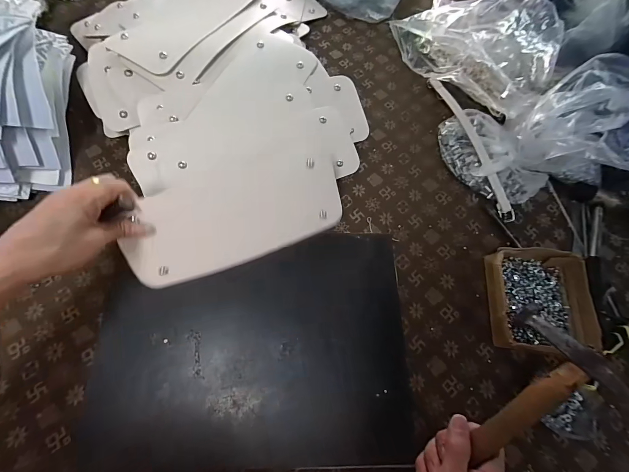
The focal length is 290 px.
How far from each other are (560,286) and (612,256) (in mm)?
117

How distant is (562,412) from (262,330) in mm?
405

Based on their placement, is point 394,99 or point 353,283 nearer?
point 353,283

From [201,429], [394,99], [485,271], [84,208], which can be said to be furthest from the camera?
[394,99]

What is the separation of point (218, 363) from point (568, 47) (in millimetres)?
834

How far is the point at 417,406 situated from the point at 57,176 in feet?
2.003

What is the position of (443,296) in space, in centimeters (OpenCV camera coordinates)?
(19.3, 9.0, 43.7)

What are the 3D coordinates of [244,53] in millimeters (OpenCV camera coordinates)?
(-116, -302, 488)

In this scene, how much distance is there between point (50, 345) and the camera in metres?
0.378

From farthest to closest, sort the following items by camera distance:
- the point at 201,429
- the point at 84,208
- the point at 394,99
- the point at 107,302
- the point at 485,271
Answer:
the point at 394,99 > the point at 485,271 > the point at 107,302 > the point at 201,429 > the point at 84,208

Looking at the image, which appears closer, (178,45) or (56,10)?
(178,45)

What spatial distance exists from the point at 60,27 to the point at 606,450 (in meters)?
1.106

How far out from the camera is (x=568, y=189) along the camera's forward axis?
501 millimetres

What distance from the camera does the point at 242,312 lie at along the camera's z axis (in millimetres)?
396

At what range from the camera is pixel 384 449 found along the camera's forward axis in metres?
0.346

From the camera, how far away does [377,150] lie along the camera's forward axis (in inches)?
20.33

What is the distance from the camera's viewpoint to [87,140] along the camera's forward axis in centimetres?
48.3

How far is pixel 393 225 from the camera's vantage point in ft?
1.538

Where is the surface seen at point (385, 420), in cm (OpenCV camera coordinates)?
(8.7, 22.8, 36.2)

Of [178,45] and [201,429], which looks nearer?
[201,429]

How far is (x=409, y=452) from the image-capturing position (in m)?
0.350

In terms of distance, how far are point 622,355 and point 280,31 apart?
743 mm

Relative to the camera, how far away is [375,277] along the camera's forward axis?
0.429 metres
